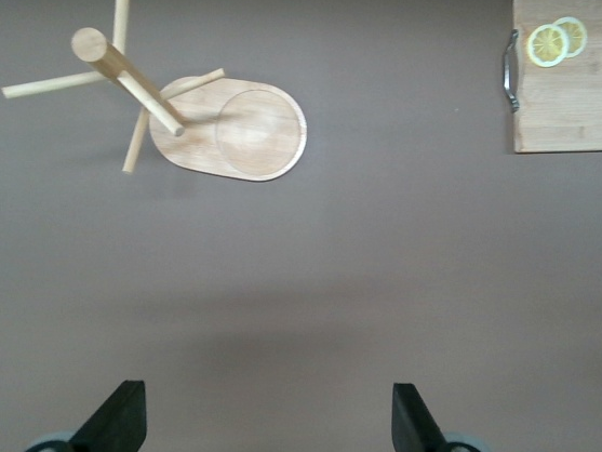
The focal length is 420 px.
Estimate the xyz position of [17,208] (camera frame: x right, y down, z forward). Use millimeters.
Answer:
(-397, -25, 580)

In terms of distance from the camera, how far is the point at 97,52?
1.010 ft

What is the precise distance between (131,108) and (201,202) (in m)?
0.163

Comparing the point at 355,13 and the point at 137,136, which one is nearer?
the point at 137,136

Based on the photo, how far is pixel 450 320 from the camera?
0.644 meters

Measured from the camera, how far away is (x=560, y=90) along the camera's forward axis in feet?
2.060

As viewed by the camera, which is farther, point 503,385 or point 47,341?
point 503,385

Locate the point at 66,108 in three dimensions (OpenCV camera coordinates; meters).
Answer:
(-0.326, -0.163, 0.578)

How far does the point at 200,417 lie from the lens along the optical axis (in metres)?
0.620

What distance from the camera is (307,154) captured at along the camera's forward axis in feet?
1.999

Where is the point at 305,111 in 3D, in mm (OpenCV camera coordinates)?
(6, -164, 605)

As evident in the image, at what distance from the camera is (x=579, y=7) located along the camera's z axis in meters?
0.621

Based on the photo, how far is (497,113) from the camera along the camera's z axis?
2.067 ft

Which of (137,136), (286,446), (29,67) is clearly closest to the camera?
(137,136)

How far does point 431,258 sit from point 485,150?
0.596ft

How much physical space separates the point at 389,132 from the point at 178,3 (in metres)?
0.348

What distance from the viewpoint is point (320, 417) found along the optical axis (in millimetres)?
635

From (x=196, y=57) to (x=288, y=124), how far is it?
15.9cm

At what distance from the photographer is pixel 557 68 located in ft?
2.051

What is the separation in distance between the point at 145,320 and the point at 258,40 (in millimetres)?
434

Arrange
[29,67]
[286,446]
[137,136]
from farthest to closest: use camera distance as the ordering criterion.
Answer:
[286,446], [29,67], [137,136]

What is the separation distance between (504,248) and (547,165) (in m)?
0.142

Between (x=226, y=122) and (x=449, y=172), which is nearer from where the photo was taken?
(x=226, y=122)
